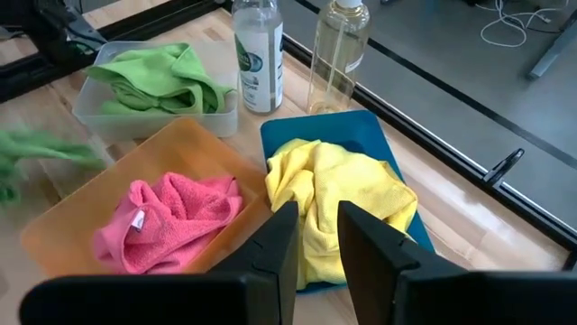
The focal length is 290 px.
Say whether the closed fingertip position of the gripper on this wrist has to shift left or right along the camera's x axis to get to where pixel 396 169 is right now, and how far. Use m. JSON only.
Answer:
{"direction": "right", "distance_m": 0.139}

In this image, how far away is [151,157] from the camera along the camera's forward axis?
45.1 cm

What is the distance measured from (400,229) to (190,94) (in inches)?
14.82

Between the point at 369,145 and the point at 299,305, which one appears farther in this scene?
the point at 369,145

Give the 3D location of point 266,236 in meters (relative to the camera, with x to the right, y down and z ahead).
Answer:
(-0.007, 0.019, 0.075)

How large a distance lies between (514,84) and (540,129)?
38.8 cm

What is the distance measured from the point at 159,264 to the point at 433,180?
1.408 feet

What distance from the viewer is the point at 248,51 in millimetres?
433

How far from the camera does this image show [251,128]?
0.534 meters

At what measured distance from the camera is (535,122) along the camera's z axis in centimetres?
176.9

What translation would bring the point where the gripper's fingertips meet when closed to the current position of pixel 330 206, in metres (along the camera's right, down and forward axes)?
(0.035, 0.033, 0.248)

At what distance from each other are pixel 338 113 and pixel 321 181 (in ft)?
0.470

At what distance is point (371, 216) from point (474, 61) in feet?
8.055

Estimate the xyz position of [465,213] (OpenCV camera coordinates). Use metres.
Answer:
(0.273, 0.079, 0.461)

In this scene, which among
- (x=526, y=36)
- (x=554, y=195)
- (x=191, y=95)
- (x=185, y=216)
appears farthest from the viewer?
(x=526, y=36)

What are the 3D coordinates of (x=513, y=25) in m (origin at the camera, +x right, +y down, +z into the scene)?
(1.769, -1.107, 2.331)

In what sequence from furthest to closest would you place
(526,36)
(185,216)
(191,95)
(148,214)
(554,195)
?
(526,36) → (554,195) → (191,95) → (185,216) → (148,214)

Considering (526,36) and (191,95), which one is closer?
(191,95)

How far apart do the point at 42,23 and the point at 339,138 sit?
1.834 feet

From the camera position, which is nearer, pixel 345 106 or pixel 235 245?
pixel 235 245

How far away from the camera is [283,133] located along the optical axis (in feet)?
1.555

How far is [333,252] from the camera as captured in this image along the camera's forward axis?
1.115 feet

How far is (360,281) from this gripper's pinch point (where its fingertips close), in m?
0.032

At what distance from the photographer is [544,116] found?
180.4 centimetres

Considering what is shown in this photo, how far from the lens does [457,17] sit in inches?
93.07

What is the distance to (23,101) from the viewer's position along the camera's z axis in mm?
552

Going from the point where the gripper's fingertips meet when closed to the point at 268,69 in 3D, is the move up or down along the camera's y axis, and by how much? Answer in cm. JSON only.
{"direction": "up", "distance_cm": 16.7}
